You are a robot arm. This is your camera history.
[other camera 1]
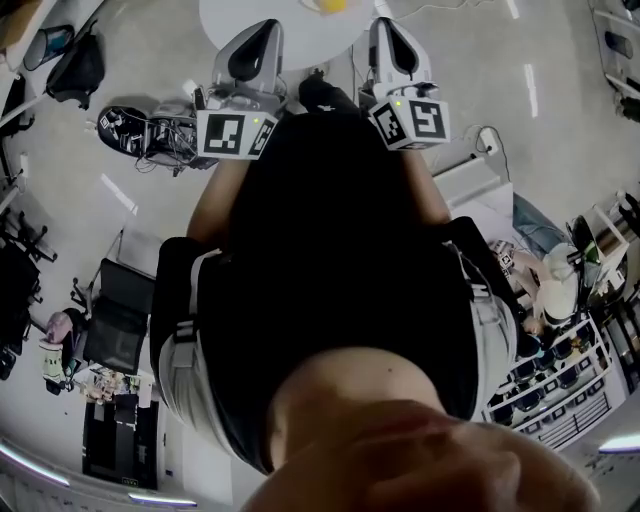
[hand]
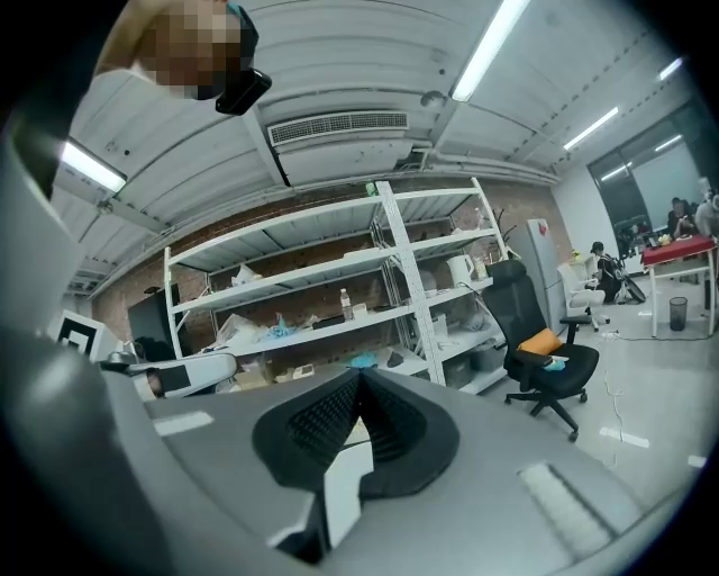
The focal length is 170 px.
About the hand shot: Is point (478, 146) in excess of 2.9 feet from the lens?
Yes.

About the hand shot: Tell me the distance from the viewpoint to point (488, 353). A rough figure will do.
4 feet.

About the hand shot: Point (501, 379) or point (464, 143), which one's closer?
Point (501, 379).

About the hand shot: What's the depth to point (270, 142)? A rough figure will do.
4 feet.

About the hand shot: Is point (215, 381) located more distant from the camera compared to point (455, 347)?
No.

